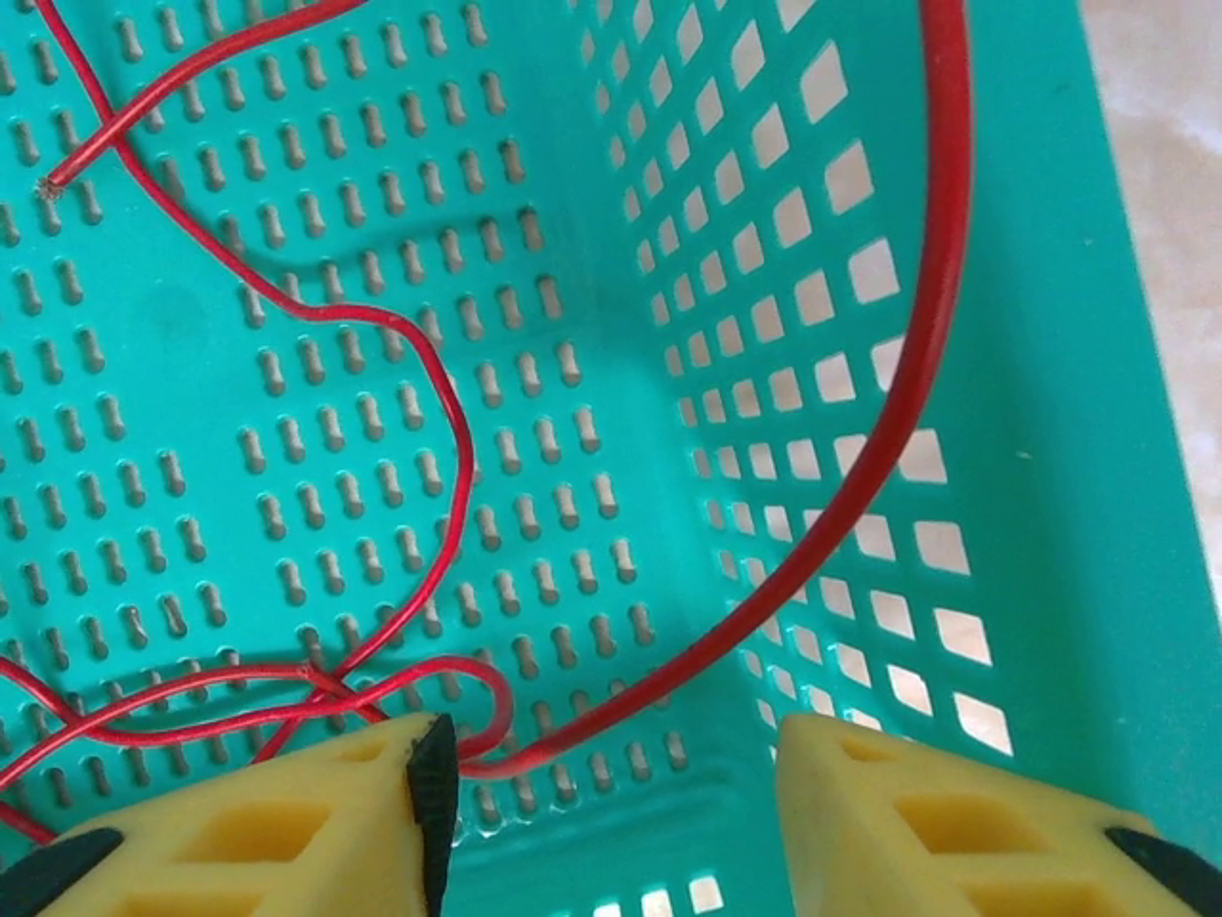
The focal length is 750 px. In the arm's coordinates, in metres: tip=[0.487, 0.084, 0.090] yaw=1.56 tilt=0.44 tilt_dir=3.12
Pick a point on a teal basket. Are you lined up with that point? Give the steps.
Teal basket: at (642, 211)
Going straight down, the gripper lands at: (611, 620)
Error right in the image ≈ 0.006 m
Error up in the image ≈ 0.083 m
Image right, in the arm's axes = (cos(yaw), sin(yaw)) = (cos(1.56), sin(1.56)) = (0.011, 1.000)
Image up, in the arm's axes = (-sin(yaw), cos(yaw)) = (-1.000, 0.011)
Move = error right × image right + error up × image up = 0.006 × (0.011, 1.000) + 0.083 × (-1.000, 0.011) = (-0.083, 0.007) m
New position = tip + move = (0.487, 0.084) + (-0.083, 0.007) = (0.404, 0.091) m
Length of the move = √((-0.083)² + 0.007²) = 0.083 m
Lined up (within 0.02 m)? 0.083 ≥ 0.02, so no
